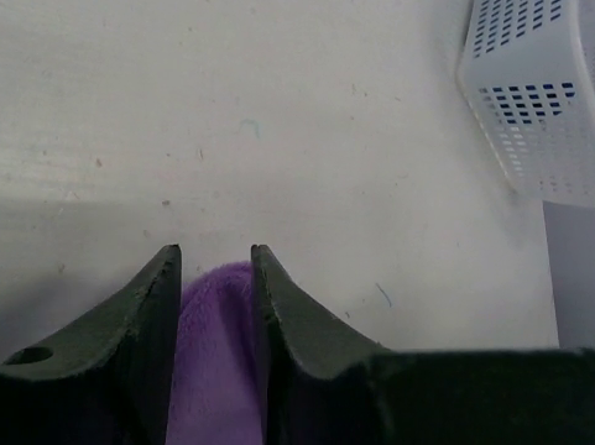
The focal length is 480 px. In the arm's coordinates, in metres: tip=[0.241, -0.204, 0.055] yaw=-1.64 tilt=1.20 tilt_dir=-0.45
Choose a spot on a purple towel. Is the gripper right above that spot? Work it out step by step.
Purple towel: pixel (215, 414)
Spot straight below the gripper: (133, 257)
Gap right in the image ~ 0.036 m
Gap up in the image ~ -0.061 m
Image right, in the arm's axes = (cos(yaw), sin(yaw)) = (cos(-1.64), sin(-1.64)) = (-0.069, -0.998)
Image up, in the arm's axes = (-sin(yaw), cos(yaw)) = (0.998, -0.069)
Move = gap right * image right + gap up * image up = 0.036 * (-0.069, -0.998) + (-0.061) * (0.998, -0.069) = (-0.063, -0.032) m
Target = tip + move = (0.241, -0.204) + (-0.063, -0.032) = (0.178, -0.236) m
Distance to move = sqrt((-0.063)**2 + (-0.032)**2) = 0.071 m
Lined up (within 0.02 m)? 0.071 >= 0.02, so no
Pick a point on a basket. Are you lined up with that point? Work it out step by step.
Basket: pixel (542, 71)
Spot straight below the gripper: (133, 257)
Gap right in the image ~ 0.325 m
Gap up in the image ~ 0.153 m
Image right, in the arm's axes = (cos(yaw), sin(yaw)) = (cos(-1.64), sin(-1.64)) = (-0.069, -0.998)
Image up, in the arm's axes = (-sin(yaw), cos(yaw)) = (0.998, -0.069)
Move = gap right * image right + gap up * image up = 0.325 * (-0.069, -0.998) + 0.153 * (0.998, -0.069) = (0.130, -0.335) m
Target = tip + move = (0.241, -0.204) + (0.130, -0.335) = (0.371, -0.539) m
Distance to move = sqrt(0.130**2 + (-0.335)**2) = 0.359 m
Lined up (within 0.02 m)? 0.359 >= 0.02, so no
